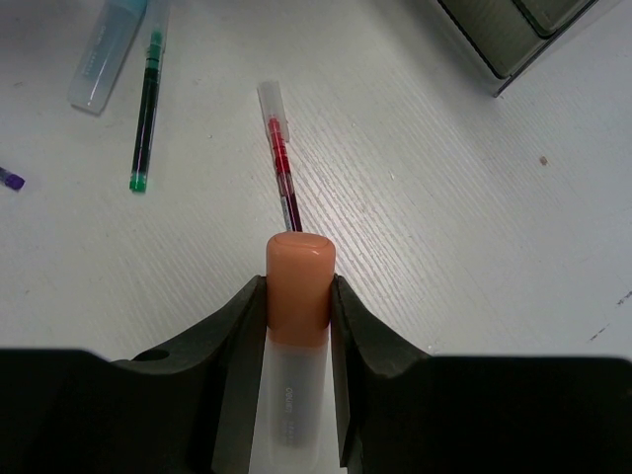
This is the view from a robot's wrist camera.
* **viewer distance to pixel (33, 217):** 10.1 inches
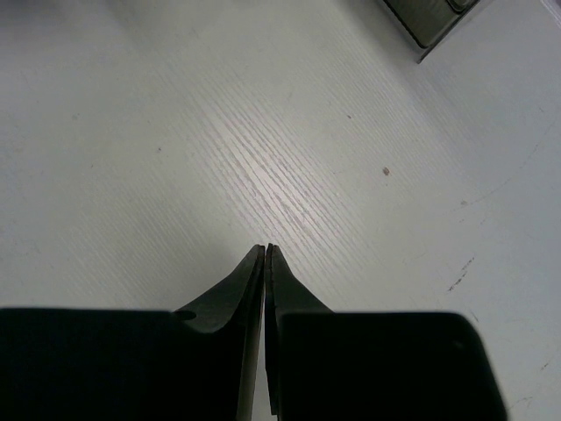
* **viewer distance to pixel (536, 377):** 11.4 inches
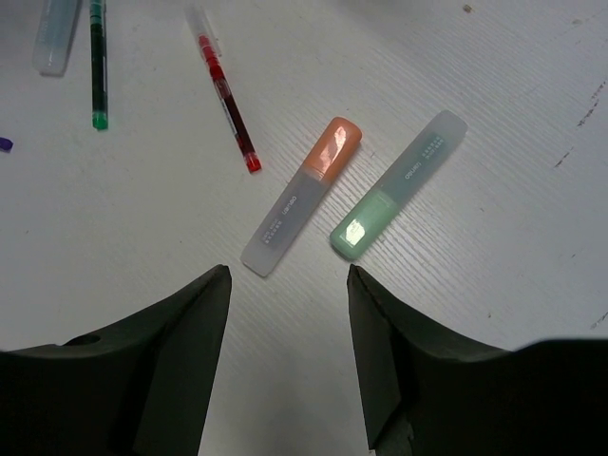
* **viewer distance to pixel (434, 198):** 9.8 inches
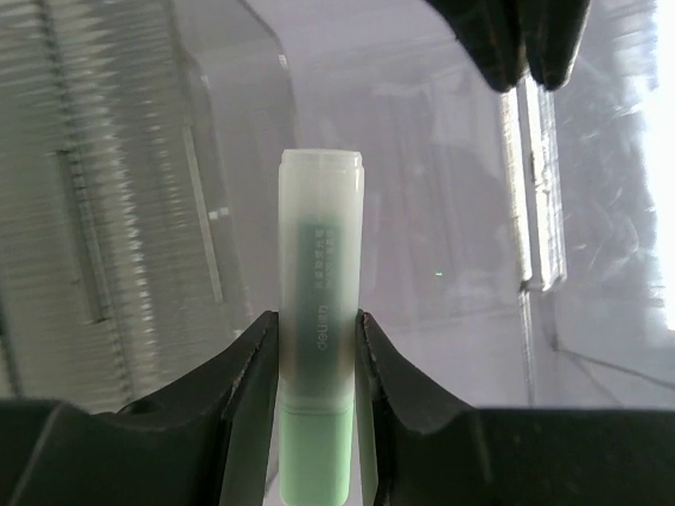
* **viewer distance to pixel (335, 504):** 5.5 inches
